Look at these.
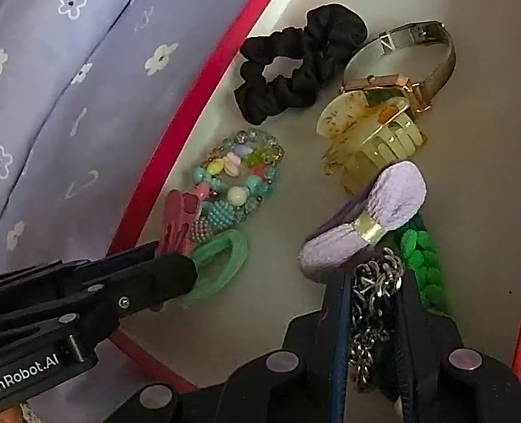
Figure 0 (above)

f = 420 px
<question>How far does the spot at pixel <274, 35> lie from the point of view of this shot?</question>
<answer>232 millimeters</answer>
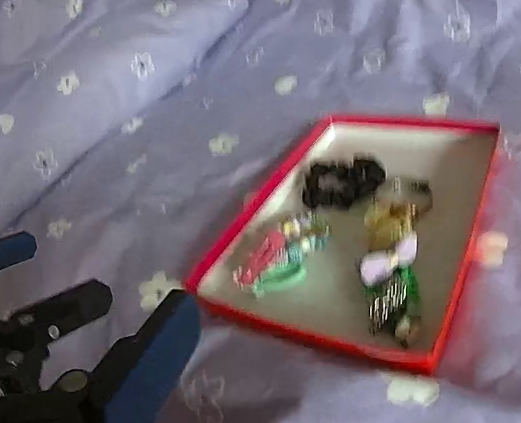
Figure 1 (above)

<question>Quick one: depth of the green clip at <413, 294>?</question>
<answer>279 millimeters</answer>
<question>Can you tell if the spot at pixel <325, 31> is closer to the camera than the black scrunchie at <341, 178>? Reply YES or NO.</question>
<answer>NO</answer>
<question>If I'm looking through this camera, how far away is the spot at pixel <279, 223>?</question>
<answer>402 millimeters</answer>
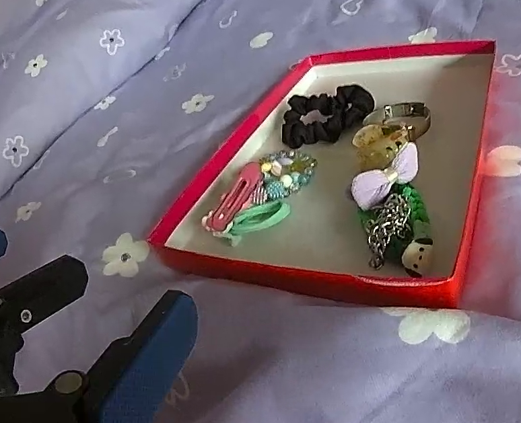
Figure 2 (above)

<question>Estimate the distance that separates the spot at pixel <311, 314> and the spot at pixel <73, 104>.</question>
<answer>591 millimeters</answer>
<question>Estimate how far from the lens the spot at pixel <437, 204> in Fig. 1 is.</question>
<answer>353 millimeters</answer>
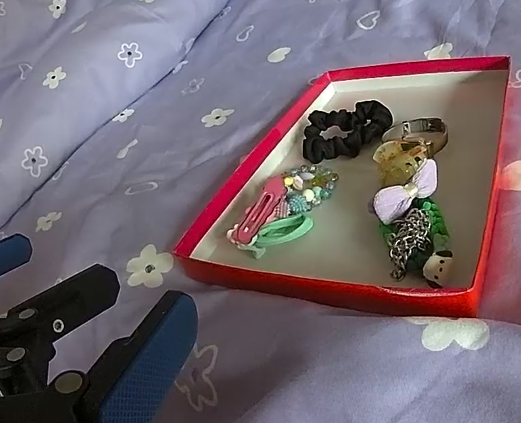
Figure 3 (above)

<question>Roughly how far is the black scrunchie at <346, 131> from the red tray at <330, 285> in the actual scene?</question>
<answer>202 millimeters</answer>
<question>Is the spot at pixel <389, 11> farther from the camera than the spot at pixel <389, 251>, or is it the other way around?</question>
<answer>the spot at pixel <389, 11></answer>
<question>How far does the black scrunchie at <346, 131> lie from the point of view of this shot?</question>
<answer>377 millimeters</answer>
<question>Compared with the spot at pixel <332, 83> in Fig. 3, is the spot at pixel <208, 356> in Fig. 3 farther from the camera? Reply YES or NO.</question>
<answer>NO</answer>
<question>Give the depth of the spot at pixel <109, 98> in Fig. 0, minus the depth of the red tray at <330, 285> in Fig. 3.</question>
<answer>209 millimeters</answer>
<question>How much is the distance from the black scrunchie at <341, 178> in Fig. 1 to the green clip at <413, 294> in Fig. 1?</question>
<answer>170 millimeters</answer>
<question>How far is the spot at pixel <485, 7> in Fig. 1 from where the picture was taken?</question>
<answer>486 millimeters</answer>
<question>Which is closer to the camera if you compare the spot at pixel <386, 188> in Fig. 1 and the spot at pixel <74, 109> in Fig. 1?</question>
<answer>the spot at pixel <386, 188> in Fig. 1</answer>
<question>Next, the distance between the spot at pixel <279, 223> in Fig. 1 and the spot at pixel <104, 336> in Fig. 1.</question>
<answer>203 millimeters</answer>
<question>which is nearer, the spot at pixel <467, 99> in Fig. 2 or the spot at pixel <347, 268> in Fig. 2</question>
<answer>the spot at pixel <347, 268> in Fig. 2</answer>
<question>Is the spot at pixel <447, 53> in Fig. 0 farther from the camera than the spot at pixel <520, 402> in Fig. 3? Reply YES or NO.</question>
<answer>YES</answer>
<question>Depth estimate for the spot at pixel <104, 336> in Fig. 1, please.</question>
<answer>354 millimeters</answer>
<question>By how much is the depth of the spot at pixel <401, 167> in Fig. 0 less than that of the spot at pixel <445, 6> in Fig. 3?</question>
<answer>355 millimeters</answer>
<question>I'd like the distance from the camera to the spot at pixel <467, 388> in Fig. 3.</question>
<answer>140 millimeters</answer>
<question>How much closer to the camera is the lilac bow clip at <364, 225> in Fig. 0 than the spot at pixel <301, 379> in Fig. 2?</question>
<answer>25 millimeters</answer>
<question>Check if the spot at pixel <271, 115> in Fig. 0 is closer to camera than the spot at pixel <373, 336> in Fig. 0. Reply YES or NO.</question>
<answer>NO</answer>
